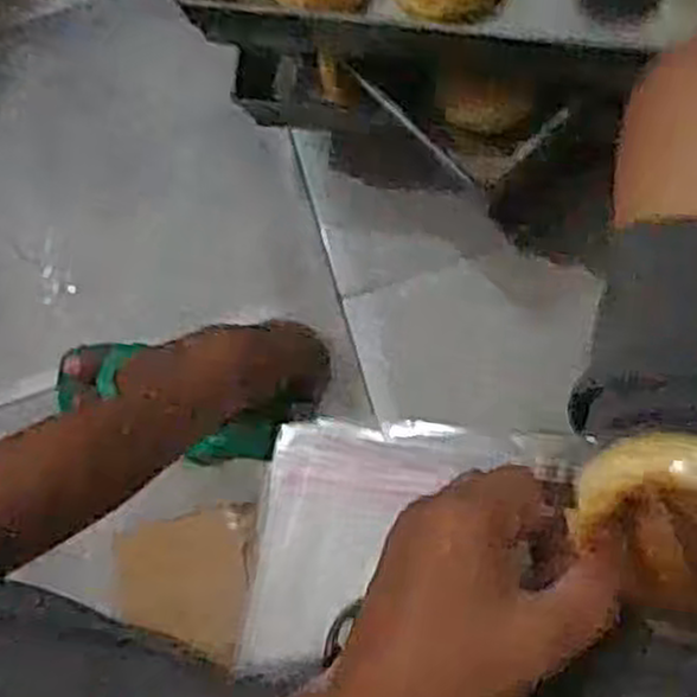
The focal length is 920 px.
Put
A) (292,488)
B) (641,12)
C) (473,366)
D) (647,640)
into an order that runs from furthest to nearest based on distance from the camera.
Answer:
(473,366), (641,12), (292,488), (647,640)

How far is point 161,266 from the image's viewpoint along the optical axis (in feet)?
3.551

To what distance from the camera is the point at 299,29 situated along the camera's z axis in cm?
76.9

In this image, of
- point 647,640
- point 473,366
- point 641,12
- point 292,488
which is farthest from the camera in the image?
point 473,366

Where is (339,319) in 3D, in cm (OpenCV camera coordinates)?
(-0.6, -2.9, 96.3)

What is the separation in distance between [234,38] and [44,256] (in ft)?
1.312

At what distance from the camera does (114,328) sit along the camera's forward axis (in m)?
1.081

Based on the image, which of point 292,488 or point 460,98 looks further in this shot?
point 460,98

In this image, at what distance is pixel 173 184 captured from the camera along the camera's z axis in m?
1.073

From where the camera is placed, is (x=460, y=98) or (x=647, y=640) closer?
(x=647, y=640)

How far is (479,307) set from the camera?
933 millimetres

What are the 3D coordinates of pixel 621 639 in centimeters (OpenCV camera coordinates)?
(11.4, 12.2, 36.9)

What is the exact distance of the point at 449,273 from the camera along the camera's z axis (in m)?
0.942

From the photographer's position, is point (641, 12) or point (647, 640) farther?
point (641, 12)

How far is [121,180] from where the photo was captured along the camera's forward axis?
42.18 inches

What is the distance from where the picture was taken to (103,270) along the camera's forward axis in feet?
3.547

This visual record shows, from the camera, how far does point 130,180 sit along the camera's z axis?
107.3 cm

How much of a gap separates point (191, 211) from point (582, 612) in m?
0.810

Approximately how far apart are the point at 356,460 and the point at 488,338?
43.3cm

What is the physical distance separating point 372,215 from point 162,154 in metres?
0.264

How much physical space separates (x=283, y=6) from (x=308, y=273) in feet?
0.978

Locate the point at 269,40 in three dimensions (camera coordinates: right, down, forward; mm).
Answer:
(-60, -252, 790)
